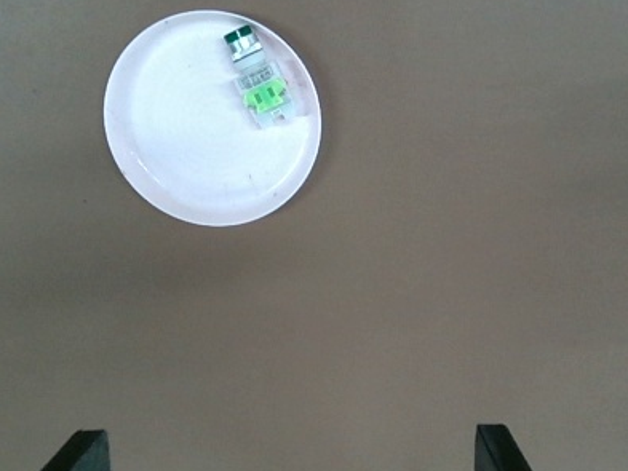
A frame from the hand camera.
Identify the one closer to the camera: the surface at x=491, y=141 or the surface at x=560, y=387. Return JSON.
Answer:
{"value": "surface at x=491, y=141"}
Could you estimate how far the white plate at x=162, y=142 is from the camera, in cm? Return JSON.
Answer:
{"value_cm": 55.0}
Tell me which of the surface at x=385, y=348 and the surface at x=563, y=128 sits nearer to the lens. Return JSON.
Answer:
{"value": "surface at x=563, y=128"}
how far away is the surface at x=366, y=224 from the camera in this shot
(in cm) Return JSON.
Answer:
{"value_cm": 57.3}
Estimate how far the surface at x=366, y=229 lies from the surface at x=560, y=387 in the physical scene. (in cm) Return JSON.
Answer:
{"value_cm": 26.2}
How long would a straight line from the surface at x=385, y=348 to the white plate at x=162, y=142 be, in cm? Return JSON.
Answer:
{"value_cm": 29.1}
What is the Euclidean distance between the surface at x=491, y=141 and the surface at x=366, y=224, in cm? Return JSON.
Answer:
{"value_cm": 13.5}
